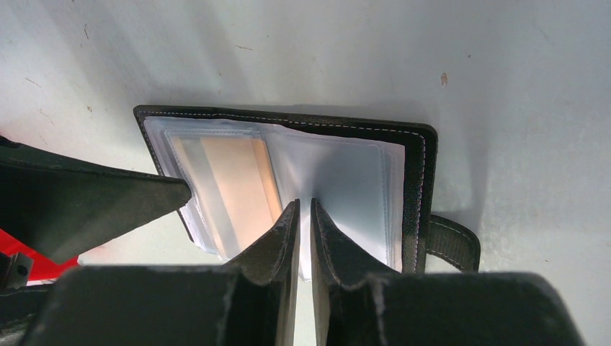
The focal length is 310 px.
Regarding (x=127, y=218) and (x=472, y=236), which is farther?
(x=127, y=218)

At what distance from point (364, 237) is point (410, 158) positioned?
4.8 centimetres

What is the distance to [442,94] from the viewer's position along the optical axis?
100mm

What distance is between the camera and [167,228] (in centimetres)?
24.8

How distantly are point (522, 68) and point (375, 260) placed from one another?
0.224 ft

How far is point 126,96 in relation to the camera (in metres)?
0.178

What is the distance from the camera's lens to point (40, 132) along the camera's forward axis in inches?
10.14

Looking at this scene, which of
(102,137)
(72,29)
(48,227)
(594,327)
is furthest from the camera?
(102,137)

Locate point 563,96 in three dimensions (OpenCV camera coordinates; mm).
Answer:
(72, -22, 86)

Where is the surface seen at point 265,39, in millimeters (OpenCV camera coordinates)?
(-16, -51, 118)

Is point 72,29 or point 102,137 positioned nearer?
point 72,29

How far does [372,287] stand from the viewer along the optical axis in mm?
32

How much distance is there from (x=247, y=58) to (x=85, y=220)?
0.373 feet

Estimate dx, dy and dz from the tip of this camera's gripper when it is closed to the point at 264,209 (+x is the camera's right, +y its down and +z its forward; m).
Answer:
(-0.021, 0.002, 0.015)

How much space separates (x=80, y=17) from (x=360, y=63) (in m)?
0.152

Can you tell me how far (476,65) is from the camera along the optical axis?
0.300 feet

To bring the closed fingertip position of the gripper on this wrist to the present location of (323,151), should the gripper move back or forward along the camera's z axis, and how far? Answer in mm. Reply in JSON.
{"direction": "back", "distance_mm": 21}

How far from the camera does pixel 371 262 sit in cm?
7.9

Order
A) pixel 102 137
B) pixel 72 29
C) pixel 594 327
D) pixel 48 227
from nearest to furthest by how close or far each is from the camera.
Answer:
pixel 594 327 < pixel 48 227 < pixel 72 29 < pixel 102 137

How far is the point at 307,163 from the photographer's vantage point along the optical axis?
5.38 inches

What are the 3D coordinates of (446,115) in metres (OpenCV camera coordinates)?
(0.046, -0.019, 0.103)

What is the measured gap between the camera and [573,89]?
0.084 meters

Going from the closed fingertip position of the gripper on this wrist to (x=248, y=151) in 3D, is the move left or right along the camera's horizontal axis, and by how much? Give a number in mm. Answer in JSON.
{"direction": "left", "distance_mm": 26}

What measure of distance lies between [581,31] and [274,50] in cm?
9.3

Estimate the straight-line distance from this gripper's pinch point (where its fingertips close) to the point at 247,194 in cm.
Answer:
3.4

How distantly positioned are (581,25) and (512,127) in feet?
0.099

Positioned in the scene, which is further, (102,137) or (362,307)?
(102,137)
